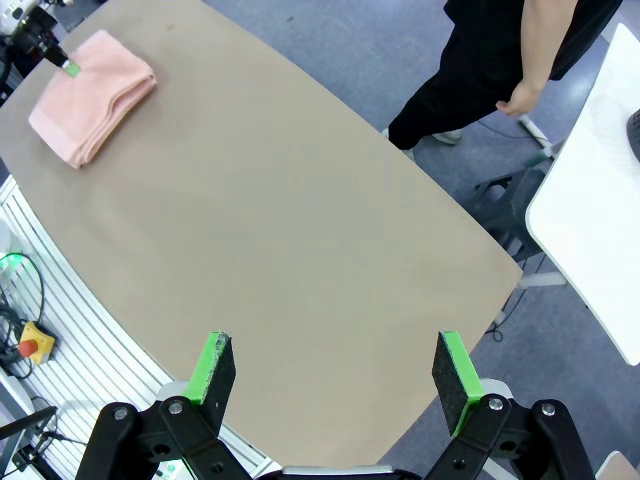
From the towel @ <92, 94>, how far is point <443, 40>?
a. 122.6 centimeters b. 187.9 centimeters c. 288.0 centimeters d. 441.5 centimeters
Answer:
b.
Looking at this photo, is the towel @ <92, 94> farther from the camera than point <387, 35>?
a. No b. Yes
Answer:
a.
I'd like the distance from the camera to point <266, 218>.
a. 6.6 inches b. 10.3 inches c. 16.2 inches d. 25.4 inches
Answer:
d.
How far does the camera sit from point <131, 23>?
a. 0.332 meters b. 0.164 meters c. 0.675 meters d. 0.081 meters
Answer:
c.
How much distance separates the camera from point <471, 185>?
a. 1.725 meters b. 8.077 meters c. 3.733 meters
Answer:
a.
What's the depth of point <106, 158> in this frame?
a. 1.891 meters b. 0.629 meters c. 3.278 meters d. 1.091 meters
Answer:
b.
